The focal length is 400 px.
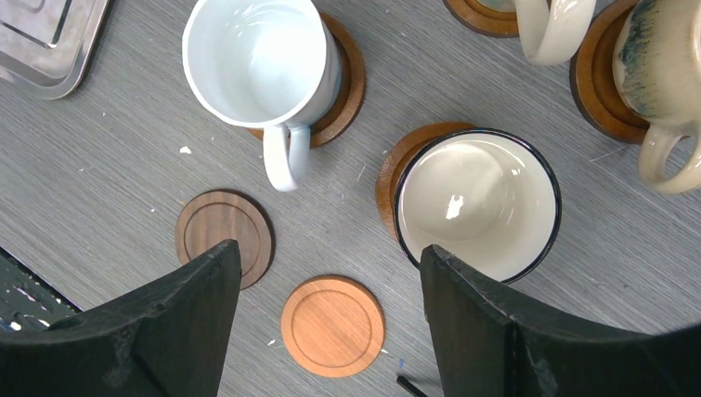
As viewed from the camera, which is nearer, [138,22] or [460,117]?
[460,117]

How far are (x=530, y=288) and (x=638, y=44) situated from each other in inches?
7.26

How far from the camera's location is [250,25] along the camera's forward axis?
0.273m

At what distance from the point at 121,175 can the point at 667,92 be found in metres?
0.403

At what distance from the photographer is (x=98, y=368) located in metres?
0.060

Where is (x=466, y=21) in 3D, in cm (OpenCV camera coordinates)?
(8.5, -12.9, 29.6)

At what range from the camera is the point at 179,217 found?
34.5cm

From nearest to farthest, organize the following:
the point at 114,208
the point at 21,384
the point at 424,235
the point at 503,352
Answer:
the point at 21,384 → the point at 503,352 → the point at 424,235 → the point at 114,208

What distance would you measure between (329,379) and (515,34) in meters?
0.317

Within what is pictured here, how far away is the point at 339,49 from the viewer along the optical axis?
310mm

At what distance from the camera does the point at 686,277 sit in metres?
0.309

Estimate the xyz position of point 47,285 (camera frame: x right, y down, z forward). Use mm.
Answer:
(-295, 85, 377)

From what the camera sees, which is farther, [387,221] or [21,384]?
[387,221]

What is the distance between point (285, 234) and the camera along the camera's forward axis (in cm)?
34.2

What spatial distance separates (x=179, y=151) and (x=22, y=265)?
204 mm

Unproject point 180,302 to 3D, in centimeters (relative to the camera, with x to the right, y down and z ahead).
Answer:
(-4.0, 2.4, 9.2)

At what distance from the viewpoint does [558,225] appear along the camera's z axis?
215 mm

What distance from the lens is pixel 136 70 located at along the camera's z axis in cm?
34.0

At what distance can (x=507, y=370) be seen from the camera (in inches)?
2.92

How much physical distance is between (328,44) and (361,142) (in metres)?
0.104

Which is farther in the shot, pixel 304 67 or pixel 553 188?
pixel 304 67

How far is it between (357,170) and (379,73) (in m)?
0.078

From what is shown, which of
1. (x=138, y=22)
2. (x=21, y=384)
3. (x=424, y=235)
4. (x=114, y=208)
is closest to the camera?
(x=21, y=384)
